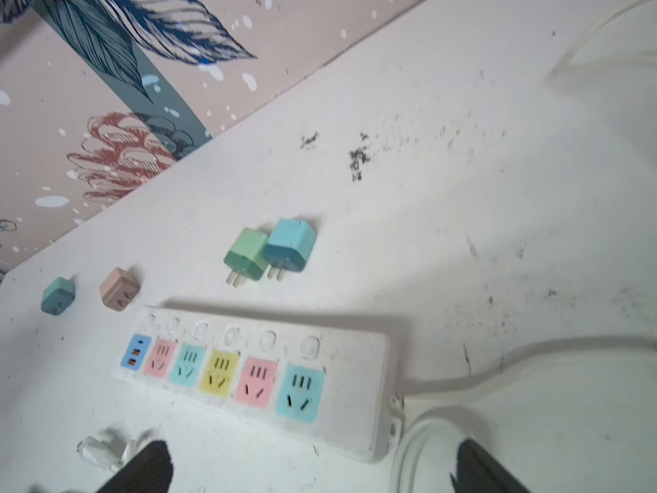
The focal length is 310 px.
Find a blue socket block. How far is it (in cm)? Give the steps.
Location: (290, 242)
Endpoints: (269, 236), (310, 252)
Size in the image = √((310 - 269)² + (252 - 236)²) = 44 px
Actual size ≈ 4.4 cm
Depth = focal length · actual size / size in the image = 310 · 4.4 / 44 = 31.0 cm
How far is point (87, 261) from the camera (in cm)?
55.7
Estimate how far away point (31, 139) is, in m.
0.551
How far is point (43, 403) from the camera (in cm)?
42.8
